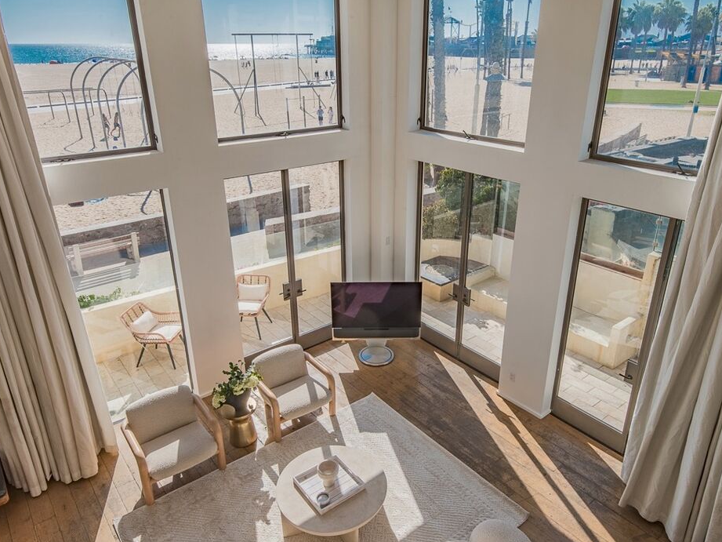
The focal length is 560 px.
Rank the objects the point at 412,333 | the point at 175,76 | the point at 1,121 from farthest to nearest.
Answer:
1. the point at 412,333
2. the point at 175,76
3. the point at 1,121

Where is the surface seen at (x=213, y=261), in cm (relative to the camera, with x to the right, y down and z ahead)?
(-159, -10, 603)

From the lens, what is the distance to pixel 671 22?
4.27 meters

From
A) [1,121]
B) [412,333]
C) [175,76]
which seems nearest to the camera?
[1,121]

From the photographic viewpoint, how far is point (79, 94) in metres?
5.03

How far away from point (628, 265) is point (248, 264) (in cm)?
406

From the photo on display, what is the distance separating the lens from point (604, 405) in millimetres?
5610

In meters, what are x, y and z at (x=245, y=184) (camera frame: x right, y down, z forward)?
(-1.28, -0.96, 6.22)

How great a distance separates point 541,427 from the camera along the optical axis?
591 cm

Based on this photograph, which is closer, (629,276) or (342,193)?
(629,276)

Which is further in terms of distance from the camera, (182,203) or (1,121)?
(182,203)

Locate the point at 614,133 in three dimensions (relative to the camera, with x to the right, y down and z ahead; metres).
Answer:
(2.22, -1.20, 4.82)

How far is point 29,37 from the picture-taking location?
15.4 feet

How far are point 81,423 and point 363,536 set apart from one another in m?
2.81

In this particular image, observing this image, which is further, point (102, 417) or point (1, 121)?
point (102, 417)

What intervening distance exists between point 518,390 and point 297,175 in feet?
11.7

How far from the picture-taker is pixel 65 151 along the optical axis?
505cm

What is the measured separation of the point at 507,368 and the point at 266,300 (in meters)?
2.98

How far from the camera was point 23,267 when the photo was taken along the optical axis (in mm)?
4662

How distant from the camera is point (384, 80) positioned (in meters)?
6.50

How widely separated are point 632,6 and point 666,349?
2.77 metres

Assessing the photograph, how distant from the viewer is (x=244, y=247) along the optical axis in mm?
6429

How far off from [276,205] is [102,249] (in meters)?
1.96
